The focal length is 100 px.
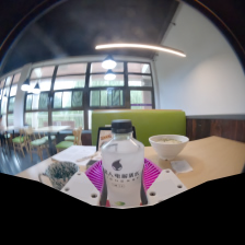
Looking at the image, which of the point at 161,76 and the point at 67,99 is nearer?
the point at 161,76

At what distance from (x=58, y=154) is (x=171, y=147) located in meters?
0.574

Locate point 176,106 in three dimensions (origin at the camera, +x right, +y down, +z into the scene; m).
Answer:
(1.163, -0.333, 1.828)

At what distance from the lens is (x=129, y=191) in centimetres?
10.3

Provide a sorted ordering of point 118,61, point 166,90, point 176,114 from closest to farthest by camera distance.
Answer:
1. point 176,114
2. point 166,90
3. point 118,61

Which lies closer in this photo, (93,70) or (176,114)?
(176,114)

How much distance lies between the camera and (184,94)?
1475 mm

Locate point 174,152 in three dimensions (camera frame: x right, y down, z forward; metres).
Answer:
(0.218, 0.130, 0.349)

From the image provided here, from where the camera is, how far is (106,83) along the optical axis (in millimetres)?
3009

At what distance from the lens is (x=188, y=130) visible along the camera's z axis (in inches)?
45.57

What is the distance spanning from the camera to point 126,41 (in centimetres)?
203.8

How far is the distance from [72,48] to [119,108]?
2.698 metres

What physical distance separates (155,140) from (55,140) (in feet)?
8.942

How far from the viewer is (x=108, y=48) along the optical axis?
2.432 m

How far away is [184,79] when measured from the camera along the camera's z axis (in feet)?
4.512

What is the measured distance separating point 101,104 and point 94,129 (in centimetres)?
198.3

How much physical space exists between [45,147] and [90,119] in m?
1.710

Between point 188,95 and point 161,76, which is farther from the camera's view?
point 161,76

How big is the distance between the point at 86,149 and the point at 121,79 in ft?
9.758

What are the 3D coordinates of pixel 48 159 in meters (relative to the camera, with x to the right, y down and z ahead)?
(-0.384, 0.192, 0.346)

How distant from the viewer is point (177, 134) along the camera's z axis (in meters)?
1.180

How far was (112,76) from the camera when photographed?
225.3cm

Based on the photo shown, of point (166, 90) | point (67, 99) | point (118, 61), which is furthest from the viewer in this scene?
point (118, 61)
